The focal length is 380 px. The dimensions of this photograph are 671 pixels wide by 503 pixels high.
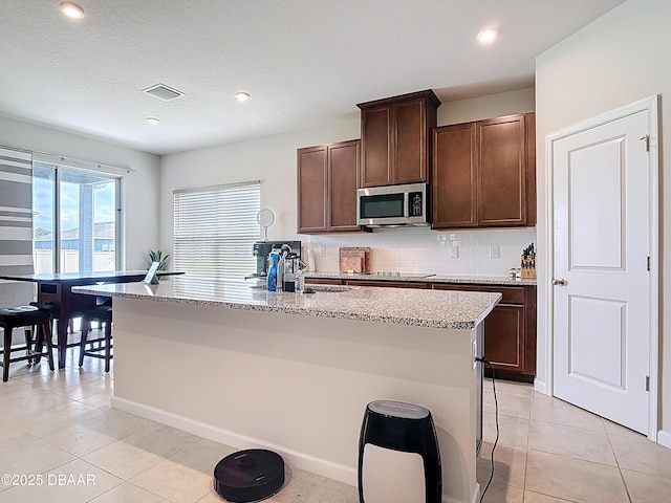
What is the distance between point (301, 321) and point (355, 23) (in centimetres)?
214

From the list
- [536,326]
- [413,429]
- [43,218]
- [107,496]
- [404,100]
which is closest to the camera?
[413,429]

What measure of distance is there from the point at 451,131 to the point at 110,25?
3024 millimetres

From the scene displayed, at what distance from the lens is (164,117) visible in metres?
4.64

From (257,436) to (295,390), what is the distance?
0.41m

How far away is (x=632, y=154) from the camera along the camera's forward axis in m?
2.53

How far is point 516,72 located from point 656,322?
240 centimetres

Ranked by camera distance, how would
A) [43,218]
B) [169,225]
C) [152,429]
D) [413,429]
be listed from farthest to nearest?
[169,225] > [43,218] > [152,429] > [413,429]

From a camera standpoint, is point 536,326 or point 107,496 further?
point 536,326

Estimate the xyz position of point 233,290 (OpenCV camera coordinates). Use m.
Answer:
(-0.65, 0.25, 2.46)

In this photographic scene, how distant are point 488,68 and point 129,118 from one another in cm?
405

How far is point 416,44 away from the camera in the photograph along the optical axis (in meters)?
3.02

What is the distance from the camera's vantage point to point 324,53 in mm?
3162

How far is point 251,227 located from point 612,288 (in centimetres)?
439

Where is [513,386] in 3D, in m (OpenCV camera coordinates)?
(1.56, 1.18, 3.37)

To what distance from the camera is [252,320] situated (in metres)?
2.18

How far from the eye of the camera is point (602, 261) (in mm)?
2740

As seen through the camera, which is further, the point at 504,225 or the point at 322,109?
the point at 322,109

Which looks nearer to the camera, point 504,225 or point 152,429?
point 152,429

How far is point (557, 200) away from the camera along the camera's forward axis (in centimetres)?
307

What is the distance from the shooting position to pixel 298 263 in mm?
2539

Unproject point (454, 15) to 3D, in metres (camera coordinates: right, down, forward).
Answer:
(0.82, -1.63, 2.65)

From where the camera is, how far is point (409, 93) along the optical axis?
396cm
